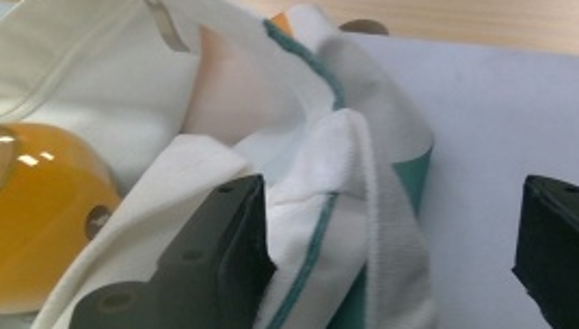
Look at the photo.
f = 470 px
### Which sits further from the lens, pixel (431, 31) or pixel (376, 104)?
pixel (431, 31)

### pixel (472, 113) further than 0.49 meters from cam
No

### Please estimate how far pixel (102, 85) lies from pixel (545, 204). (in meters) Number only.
0.184

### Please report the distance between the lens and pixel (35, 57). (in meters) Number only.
0.207

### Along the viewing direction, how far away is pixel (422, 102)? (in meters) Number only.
0.290

